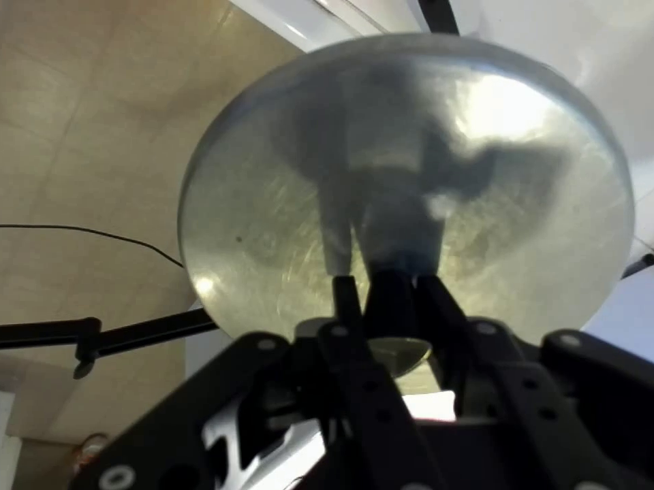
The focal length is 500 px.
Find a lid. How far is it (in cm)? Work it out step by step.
Location: (405, 184)
Endpoints: (182, 181), (632, 191)
Size in pixels = √((632 - 182)² + (191 - 181)²) = 450 px
Physical size ≈ 13.5 cm
Depth = focal length · physical size / size in pixels = 500 · 13.5 / 450 = 15.0 cm
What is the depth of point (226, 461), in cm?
10.0
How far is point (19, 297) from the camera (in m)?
1.832
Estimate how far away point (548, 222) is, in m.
0.152
